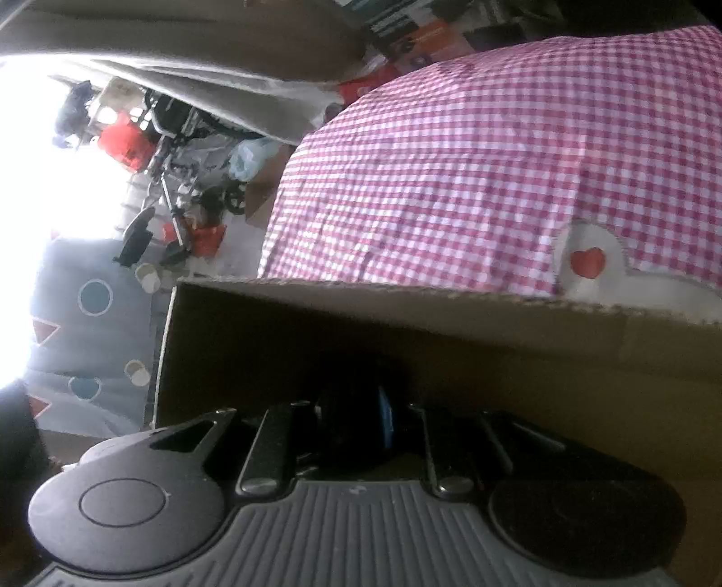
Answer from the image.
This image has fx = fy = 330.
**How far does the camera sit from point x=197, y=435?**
Point x=197, y=435 lies at roughly 2.9 inches from the camera.

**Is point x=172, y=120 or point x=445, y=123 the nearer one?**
In the comparison between point x=172, y=120 and point x=445, y=123, the closer to the camera is point x=445, y=123.

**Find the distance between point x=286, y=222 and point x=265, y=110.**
Point x=286, y=222 and point x=265, y=110 sit about 34.6 inches from each other.

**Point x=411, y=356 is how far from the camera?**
From where the picture was taken, point x=411, y=356 is about 7.2 inches away.

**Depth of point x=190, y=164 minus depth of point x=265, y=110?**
Point x=190, y=164 is more remote from the camera than point x=265, y=110 by 10.0 inches.

